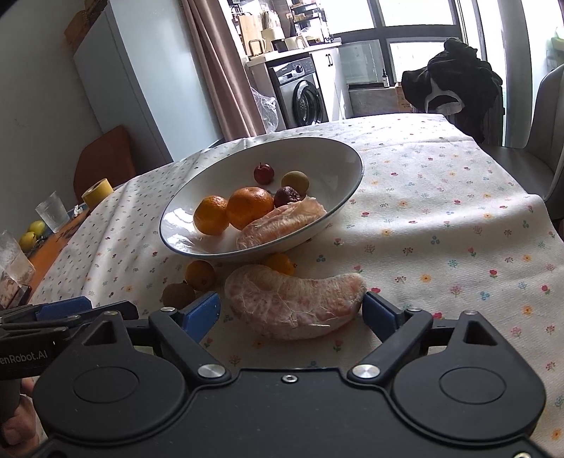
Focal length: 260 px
For this image, determine the depth of the spot at pixel [206, 123].
(A) 12 inches
(B) 7 inches
(C) 44 inches
(D) 23 inches
(C)
How far away from the viewer does the spot at pixel [337, 20] sit?
(A) 46 inches
(B) 81 inches
(C) 15 inches
(D) 26 inches
(B)
distance the spot at pixel [325, 347] and the spot at pixel [397, 253]
(A) 6 inches
(B) 11 inches
(C) 3 inches
(C)
Say how far the spot at pixel [337, 20] is from the spot at pixel [148, 284].
(A) 117 inches
(B) 291 inches
(C) 185 inches
(A)
